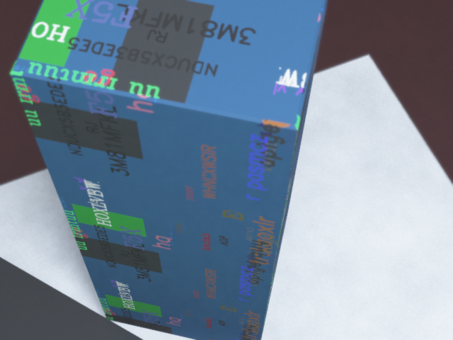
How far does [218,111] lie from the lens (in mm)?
188

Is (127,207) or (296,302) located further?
(296,302)

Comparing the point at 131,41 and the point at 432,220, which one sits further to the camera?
the point at 432,220

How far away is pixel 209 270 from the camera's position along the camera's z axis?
0.922 feet

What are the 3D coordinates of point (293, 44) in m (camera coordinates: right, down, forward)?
(0.017, -0.032, 0.198)

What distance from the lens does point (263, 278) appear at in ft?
0.905

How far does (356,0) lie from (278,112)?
1.355m

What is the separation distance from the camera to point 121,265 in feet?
0.974

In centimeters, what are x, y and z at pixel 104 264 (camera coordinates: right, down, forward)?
(-4.7, 3.7, 30.1)

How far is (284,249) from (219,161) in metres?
0.187

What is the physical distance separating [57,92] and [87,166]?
1.50 inches

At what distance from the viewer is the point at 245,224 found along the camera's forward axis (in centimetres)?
24.0

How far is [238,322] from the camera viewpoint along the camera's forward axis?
326 mm

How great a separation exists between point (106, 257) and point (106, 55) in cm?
11.6

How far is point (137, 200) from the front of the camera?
0.242m

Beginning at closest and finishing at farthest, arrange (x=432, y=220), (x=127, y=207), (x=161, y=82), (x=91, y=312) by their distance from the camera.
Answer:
(x=161, y=82)
(x=127, y=207)
(x=91, y=312)
(x=432, y=220)

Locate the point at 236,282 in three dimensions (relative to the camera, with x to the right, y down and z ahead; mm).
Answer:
(4, 42, 286)

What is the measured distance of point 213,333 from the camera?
348 millimetres

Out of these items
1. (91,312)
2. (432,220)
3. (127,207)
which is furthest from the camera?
(432,220)

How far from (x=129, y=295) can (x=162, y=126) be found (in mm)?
144

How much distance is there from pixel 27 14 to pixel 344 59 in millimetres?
601

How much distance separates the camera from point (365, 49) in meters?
1.429

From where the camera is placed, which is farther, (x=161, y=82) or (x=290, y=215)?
(x=290, y=215)
